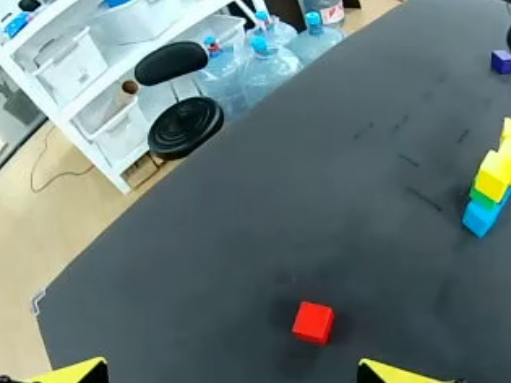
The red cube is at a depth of 30.1 cm.
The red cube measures 3.8 cm across.
